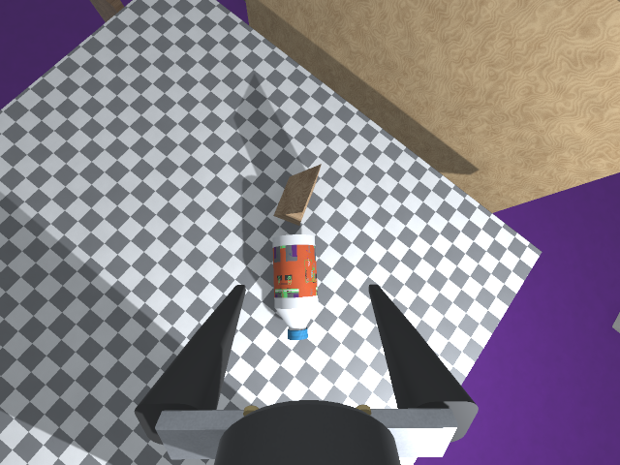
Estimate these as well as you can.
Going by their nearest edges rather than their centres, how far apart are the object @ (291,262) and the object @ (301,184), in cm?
2.5 centimetres
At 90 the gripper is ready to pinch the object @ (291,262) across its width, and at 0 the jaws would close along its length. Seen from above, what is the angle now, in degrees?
87°
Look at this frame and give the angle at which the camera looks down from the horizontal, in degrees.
79°
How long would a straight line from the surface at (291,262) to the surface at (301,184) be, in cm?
11.9 centimetres
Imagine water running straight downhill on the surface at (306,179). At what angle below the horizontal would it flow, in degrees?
64°
